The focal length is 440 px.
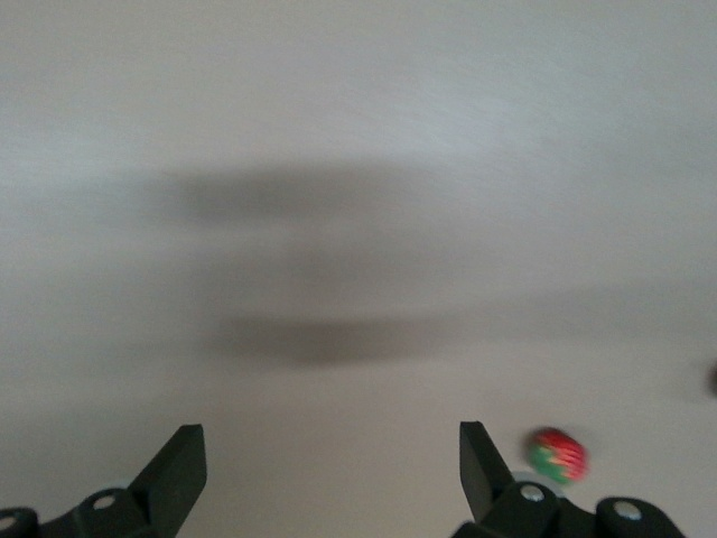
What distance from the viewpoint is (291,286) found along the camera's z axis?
262 millimetres

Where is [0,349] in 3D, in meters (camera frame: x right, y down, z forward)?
(-0.234, 0.051, 0.278)

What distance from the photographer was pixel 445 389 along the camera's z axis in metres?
0.276

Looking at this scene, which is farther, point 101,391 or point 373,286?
point 101,391

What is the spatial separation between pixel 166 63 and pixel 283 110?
0.068m

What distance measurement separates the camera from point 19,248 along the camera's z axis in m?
0.260

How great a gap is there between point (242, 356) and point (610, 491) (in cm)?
26.2

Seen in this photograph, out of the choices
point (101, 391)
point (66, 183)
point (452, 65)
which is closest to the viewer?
point (452, 65)

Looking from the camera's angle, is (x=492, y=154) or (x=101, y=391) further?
(x=101, y=391)

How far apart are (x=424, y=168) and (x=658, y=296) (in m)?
0.160

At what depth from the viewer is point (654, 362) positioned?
26.7 cm

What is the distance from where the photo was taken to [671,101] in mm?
230

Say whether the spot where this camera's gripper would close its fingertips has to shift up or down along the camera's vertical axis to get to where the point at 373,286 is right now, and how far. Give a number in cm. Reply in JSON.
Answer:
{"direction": "up", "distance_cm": 5.0}

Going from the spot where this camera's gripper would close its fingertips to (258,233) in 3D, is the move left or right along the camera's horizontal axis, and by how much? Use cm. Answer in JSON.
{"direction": "left", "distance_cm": 5.0}

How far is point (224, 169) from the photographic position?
9.69 inches

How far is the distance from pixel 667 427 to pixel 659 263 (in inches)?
4.37

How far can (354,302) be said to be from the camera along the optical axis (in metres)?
0.264

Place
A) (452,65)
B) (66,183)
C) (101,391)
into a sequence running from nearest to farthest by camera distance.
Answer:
1. (452,65)
2. (66,183)
3. (101,391)

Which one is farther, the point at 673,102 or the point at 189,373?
the point at 189,373

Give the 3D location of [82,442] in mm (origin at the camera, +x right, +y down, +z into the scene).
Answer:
(-191, 117, 293)

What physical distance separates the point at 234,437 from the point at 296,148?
0.192 m

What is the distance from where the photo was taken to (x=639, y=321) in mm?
261

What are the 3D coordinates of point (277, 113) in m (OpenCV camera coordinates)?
(-0.046, -0.086, 0.238)

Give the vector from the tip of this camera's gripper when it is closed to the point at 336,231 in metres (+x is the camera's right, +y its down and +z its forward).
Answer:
(-0.004, -0.083, 0.090)

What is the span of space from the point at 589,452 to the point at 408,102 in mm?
251

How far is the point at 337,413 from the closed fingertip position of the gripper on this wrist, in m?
0.123

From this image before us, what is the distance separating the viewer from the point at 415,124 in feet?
0.779
